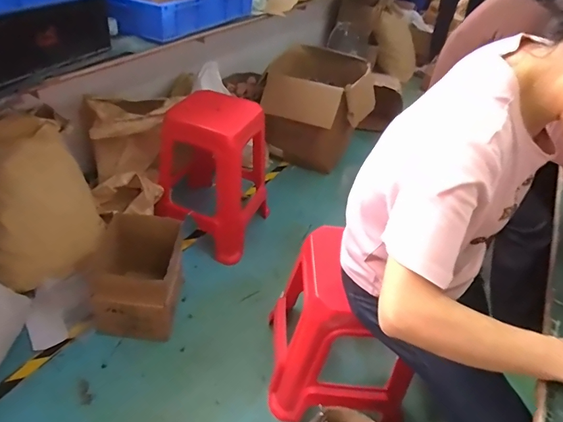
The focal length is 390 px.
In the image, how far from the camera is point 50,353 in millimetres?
1206

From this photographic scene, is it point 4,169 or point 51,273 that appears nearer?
point 4,169

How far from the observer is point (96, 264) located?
131.4cm

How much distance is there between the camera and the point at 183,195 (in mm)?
1985

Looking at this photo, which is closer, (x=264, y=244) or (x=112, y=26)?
(x=112, y=26)

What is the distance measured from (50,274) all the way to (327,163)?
134.5cm

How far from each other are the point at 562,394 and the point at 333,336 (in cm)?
49.2

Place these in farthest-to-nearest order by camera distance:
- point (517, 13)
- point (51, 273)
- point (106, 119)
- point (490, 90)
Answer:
point (106, 119) → point (51, 273) → point (517, 13) → point (490, 90)

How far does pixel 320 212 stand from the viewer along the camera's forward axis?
6.077 ft

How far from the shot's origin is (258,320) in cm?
137.1

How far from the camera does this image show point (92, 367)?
1156 mm

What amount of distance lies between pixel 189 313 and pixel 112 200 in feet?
1.949

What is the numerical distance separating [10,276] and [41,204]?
1.029 ft

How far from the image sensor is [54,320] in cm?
126.8

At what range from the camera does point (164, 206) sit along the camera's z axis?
155.0 centimetres

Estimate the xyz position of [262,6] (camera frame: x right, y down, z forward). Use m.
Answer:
(-0.088, -0.935, 1.773)

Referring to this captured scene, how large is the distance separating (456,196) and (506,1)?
922 mm

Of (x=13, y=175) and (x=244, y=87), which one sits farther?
(x=244, y=87)

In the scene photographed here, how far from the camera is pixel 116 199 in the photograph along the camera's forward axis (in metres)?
1.576

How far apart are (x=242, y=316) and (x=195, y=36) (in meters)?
1.039

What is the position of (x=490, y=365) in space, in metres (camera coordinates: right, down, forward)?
(0.245, 0.183, 0.478)

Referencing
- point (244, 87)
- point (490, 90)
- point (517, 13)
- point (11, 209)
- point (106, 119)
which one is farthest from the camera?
point (244, 87)

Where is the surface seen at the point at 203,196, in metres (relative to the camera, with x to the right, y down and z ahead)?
(-0.412, -0.078, 2.013)
